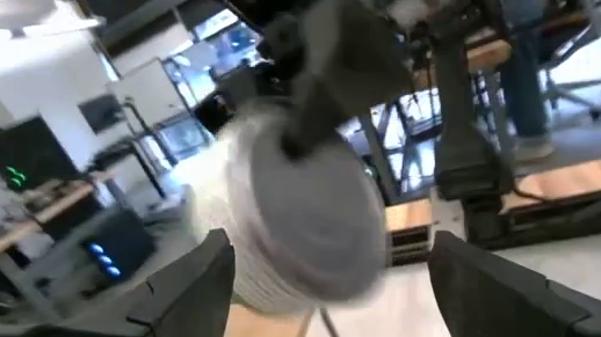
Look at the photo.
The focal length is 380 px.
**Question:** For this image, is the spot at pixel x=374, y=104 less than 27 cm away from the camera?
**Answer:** Yes

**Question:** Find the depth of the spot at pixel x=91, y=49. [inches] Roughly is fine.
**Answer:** 176 in

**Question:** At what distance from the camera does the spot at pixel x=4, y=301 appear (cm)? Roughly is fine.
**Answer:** 310 cm

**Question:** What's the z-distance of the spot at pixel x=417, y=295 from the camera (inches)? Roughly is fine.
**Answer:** 20 in

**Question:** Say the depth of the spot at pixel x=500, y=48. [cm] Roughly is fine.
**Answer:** 162 cm

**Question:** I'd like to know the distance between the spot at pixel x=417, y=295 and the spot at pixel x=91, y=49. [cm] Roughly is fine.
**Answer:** 502 cm

